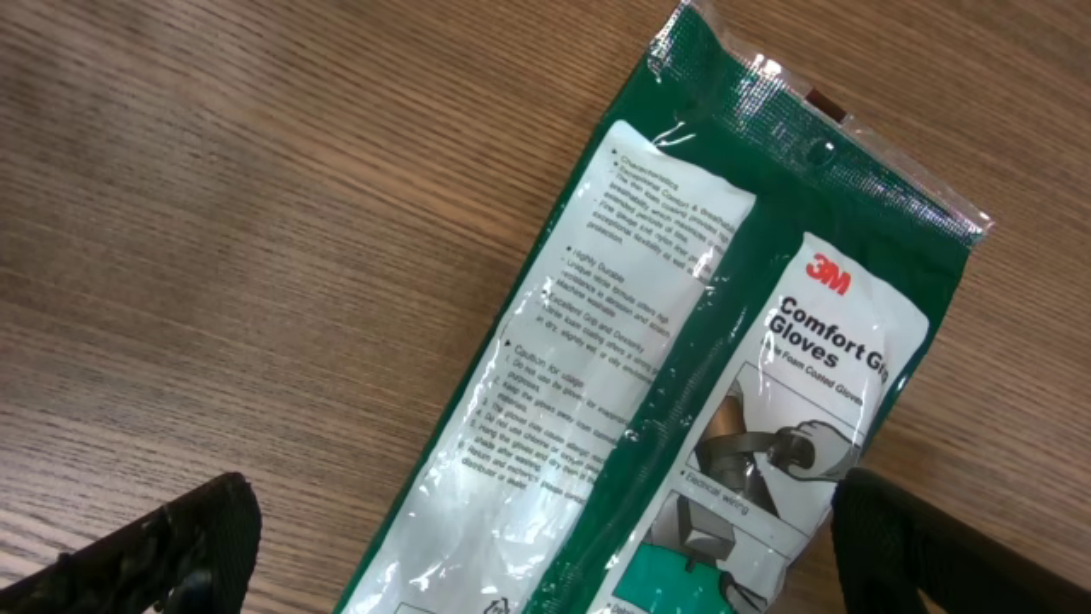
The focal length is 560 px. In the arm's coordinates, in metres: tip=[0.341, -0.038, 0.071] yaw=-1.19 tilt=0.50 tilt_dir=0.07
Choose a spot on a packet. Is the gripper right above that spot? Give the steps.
Packet: pixel (721, 316)
Spot straight below the gripper: (505, 426)
Gap right in the image ≈ 0.068 m
Gap up in the image ≈ 0.033 m
Image right, in the arm's axes = (cos(yaw), sin(yaw)) = (cos(-1.19), sin(-1.19)) = (0.372, -0.928)
Image up, in the arm's axes = (-sin(yaw), cos(yaw)) = (0.928, 0.372)
Move = gap right * image right + gap up * image up = 0.068 * (0.372, -0.928) + 0.033 * (0.928, 0.372) = (0.056, -0.051) m
Goal = tip + move = (0.341, -0.038) + (0.056, -0.051) = (0.397, -0.089) m
Distance to move = sqrt(0.056^2 + (-0.051)^2) = 0.076 m
Lined up (within 0.02 m)? 0.076 >= 0.02, so no
